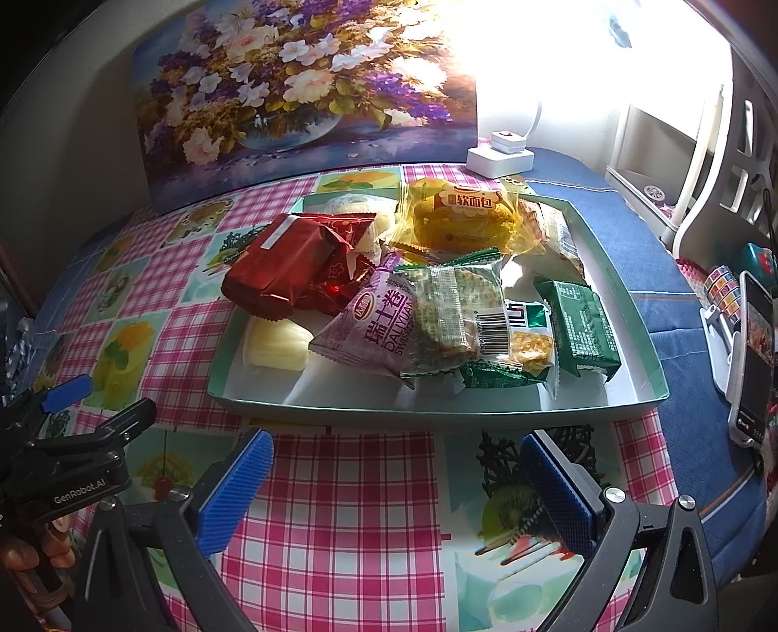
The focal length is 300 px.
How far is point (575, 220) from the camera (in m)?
0.253
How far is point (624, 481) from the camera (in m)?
0.133
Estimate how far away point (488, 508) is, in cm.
13.8
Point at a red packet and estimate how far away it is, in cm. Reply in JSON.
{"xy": [266, 282], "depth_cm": 14.6}
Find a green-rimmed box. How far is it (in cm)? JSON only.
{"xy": [333, 394], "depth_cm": 18.5}
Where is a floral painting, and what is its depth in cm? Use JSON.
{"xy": [260, 124], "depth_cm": 33.8}
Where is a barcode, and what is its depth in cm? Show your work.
Pixel: (492, 325)
Endpoints: (490, 313), (496, 355)
Size in pixels = √((496 - 490)² + (355 - 313)²) = 42 px
Physical size ≈ 2.2 cm
Distance = focal length × physical size / size in pixels = 300 × 2.2 / 42 = 15.7 cm
